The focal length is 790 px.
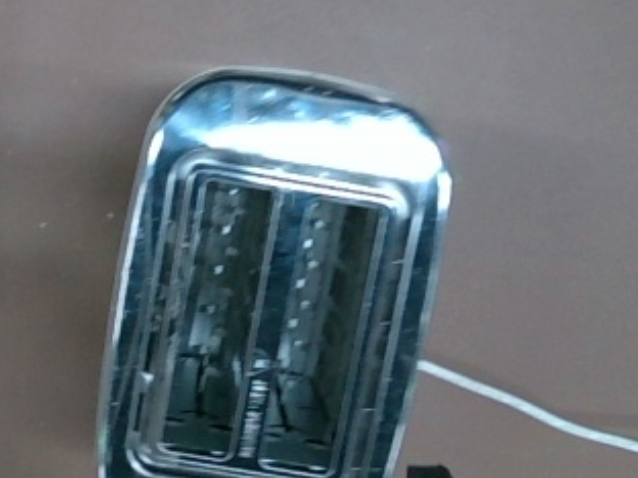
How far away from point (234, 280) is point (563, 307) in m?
0.275

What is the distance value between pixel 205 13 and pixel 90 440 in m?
0.322

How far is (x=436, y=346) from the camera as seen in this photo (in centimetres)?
59.6

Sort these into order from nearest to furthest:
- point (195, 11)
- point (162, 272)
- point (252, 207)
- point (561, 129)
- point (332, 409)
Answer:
1. point (162, 272)
2. point (252, 207)
3. point (332, 409)
4. point (195, 11)
5. point (561, 129)

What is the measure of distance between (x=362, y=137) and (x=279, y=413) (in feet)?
0.582

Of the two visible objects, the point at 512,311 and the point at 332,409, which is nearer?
the point at 332,409

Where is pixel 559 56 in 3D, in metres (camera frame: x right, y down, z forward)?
(0.168, -0.130, 0.574)

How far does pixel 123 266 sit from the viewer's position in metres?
0.381

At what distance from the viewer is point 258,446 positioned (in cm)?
40.9

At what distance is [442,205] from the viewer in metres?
0.394

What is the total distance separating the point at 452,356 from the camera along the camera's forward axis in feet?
1.965

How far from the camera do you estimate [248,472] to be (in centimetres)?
40.9

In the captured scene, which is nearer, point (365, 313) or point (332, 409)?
point (365, 313)

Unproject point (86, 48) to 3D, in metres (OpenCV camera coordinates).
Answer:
(-0.162, -0.134, 0.533)

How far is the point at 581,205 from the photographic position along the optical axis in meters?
0.593

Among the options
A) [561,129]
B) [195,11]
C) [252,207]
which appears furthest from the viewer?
[561,129]

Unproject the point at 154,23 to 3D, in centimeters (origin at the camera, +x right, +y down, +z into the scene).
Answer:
(-11.5, -15.1, 53.6)

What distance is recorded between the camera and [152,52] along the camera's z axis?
0.539m

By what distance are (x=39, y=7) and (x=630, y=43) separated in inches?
16.42

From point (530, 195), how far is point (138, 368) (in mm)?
325

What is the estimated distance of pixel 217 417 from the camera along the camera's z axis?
0.449 meters

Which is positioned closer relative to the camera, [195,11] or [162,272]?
[162,272]
